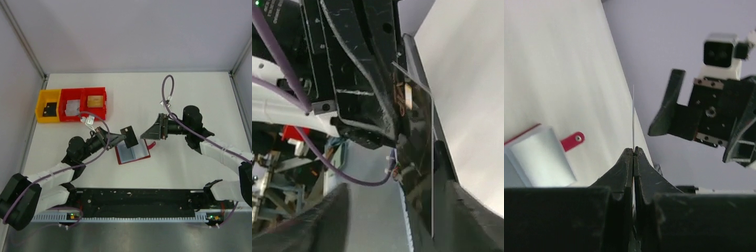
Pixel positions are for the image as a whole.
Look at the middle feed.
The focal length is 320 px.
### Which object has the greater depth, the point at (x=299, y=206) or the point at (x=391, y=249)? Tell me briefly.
That would be the point at (x=299, y=206).

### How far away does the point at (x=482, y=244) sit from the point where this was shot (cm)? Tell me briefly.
Estimated at 7.8 centimeters.

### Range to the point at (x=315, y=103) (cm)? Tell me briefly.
Roughly 24.9 centimeters.

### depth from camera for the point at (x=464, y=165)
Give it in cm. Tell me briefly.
Its depth is about 42.4 centimeters.

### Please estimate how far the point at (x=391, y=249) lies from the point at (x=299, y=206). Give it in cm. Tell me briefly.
Looks like 346.2 centimeters.

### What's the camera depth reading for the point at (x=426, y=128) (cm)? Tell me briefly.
15.2 centimeters from the camera.

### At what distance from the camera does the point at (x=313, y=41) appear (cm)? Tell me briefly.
23.3 centimeters, roughly.

